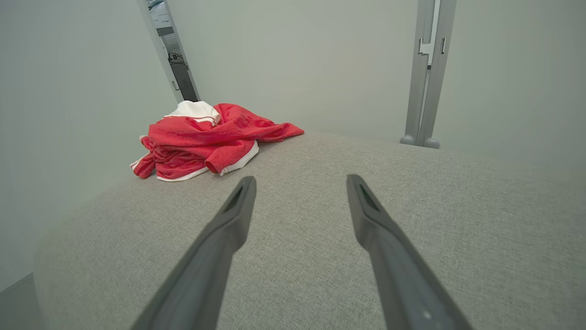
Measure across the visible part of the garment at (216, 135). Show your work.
True size ≈ 29.2 cm
Opposite edges: (144, 146), (293, 125)
Size in the image = √((293 - 144)² + (146 - 125)²) = 150 px
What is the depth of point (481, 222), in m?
0.221
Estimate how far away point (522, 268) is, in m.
0.177
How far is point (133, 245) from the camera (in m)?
0.284
